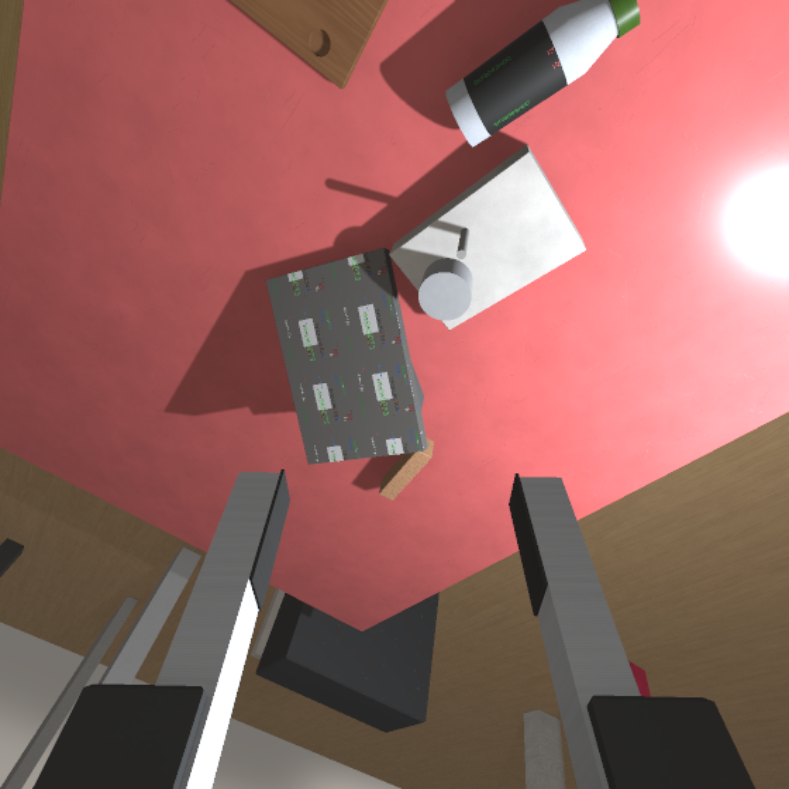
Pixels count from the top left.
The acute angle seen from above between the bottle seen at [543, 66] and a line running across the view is 34 deg.
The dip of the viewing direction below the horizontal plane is 50 deg.
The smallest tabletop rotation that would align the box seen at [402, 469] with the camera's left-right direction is 62 deg.
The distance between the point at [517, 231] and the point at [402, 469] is 32 centimeters.
